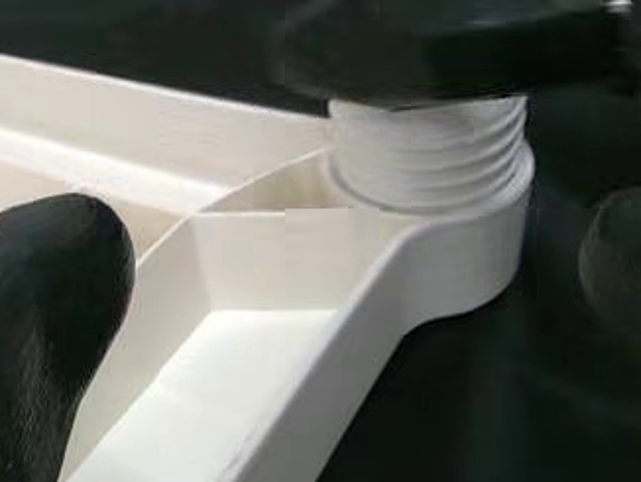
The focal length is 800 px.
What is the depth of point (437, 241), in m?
0.195
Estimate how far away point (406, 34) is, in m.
0.142
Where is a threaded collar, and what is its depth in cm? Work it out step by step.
Location: (433, 148)
Endpoints: (334, 159), (527, 152)
Size in the image = √((527 - 334)² + (159 - 152)²) = 193 px
Real size ≈ 4.8 cm
Distance = focal length × real size / size in the image = 800 × 4.8 / 193 = 19.9 cm
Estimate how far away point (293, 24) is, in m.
0.171
